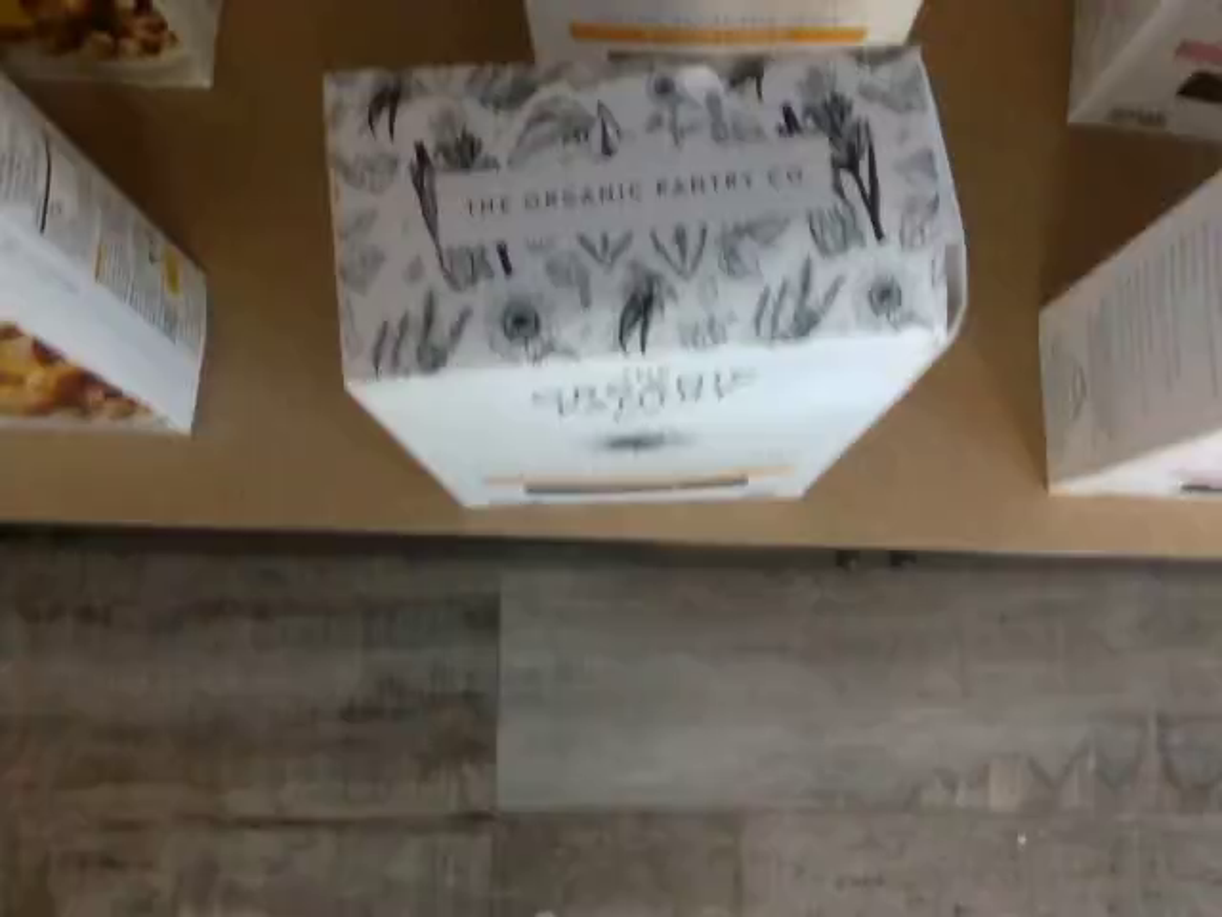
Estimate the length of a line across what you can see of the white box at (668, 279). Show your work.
Actual size: about 12.2 cm
Opposite edges: (340, 293), (965, 268)
Size in the image = sqrt((965 - 340)^2 + (293 - 268)^2) = 625 px
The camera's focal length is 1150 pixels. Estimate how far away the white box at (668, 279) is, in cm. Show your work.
Depth = focal length * actual size / size in the image = 1150 * 12.2 / 625 = 22.4 cm
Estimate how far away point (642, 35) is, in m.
0.360
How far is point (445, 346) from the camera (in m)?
0.223
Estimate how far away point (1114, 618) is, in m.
0.470
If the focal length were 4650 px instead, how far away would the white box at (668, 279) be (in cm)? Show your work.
Depth = focal length * actual size / size in the image = 4650 * 12.2 / 625 = 90.8 cm
